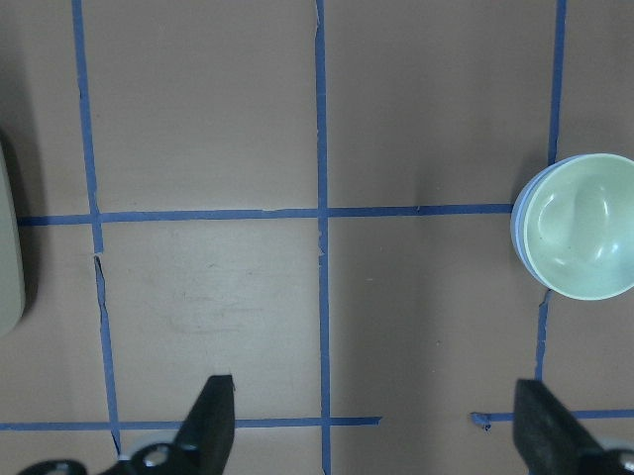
**What's the distance from my viewpoint to pixel column 615, row 416 in millimeters?**
529 mm

**I want to know how far pixel column 549, row 30 is from pixel column 75, row 305. Measure in millimeters.**
582 mm

**Of pixel column 106, row 154 and pixel column 215, row 448, which lies nearer to the camera?**
pixel column 215, row 448

